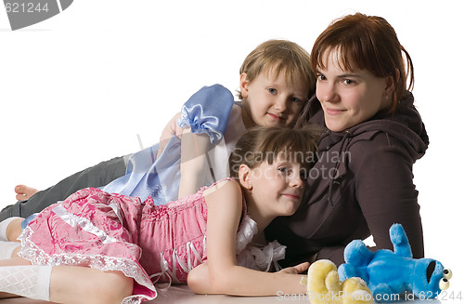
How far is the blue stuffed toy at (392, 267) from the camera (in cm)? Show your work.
Edge pixels: (337, 271), (447, 272)
Physical size ~ 22.5 cm
Size in pixels = sqrt((447 - 337)**2 + (272 - 271)**2) = 110 px
Focal length ~ 1160 px
Distance = focal length * physical size / size in pixels = 1160 * 22.5 / 110 = 237.3 cm
